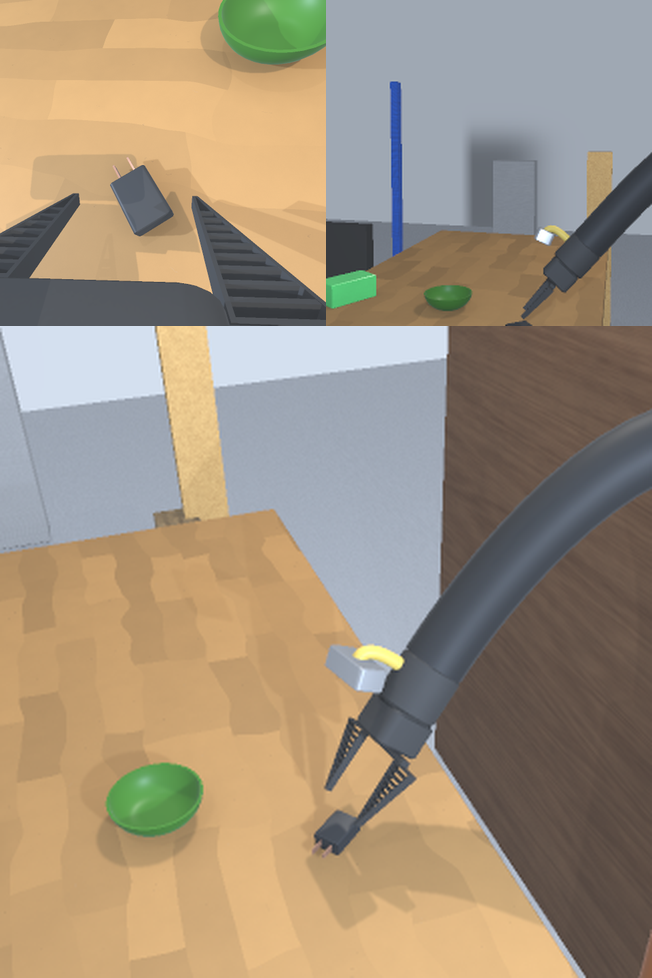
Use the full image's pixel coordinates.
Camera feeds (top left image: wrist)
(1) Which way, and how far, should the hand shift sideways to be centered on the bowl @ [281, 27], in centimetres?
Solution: 13.4 to the right
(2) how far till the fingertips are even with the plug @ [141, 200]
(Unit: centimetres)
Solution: 1.8
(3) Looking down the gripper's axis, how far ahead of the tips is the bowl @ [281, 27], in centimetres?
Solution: 13.2
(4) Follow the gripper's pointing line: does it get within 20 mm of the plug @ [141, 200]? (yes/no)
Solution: Yes
